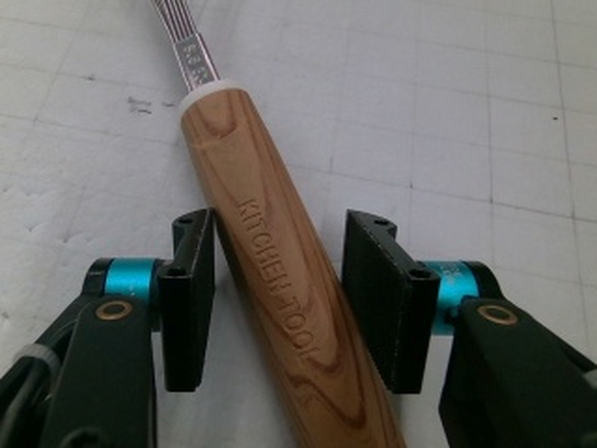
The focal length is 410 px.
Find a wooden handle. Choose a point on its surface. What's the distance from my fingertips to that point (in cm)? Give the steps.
Where the fingertips would meet: at (275, 251), depth ≈ 11.4 cm
Wooden handle: at (321, 366), depth ≈ 8.3 cm
Forward = object depth - fingertip depth = 8.3 - 11.4 = -3.1 cm
Right of the fingertips ≈ 0.7 cm
Down from the fingertips ≈ 2.2 cm
Straight-line distance = sqrt(forward^2 + right^2 + down^2) = sqrt((-3.1)^2 + 0.7^2 + 2.2^2) = 3.9 cm
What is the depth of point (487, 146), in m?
0.127
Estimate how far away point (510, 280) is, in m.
0.111
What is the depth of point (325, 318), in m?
0.083
